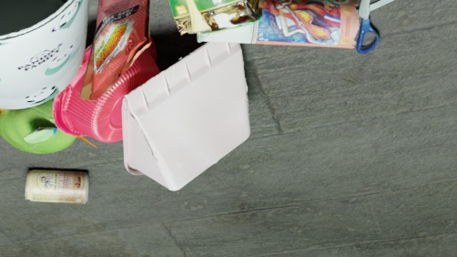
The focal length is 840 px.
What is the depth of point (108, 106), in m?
1.194
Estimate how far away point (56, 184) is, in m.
1.537
